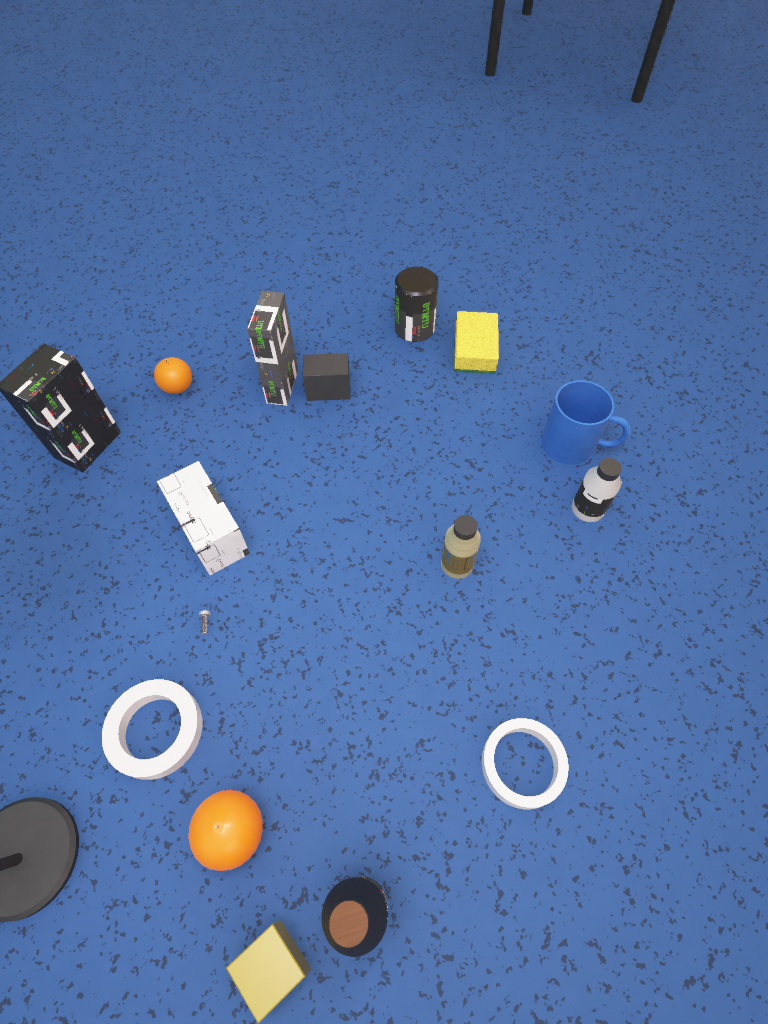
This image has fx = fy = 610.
[request] camera to point x=517, y=803 distance pls
Measure in inches.
[reply] 27.5
[request] camera to the sponge located at x=476, y=342 distance pls
Measure in inches.
[reply] 41.4
[request] camera to the box located at x=326, y=376 distance pls
Measure in inches.
[reply] 38.9
[request] camera to the mug located at x=575, y=435 distance pls
Measure in inches.
[reply] 35.7
[request] camera to point x=376, y=843 distance pls
Measure in inches.
[reply] 27.6
[request] camera to point x=105, y=593 distance pls
Measure in inches.
[reply] 33.9
[request] In the actual world, the box located at x=326, y=376 is how far from the sponge located at x=476, y=342? Measure in inches.
[reply] 10.7
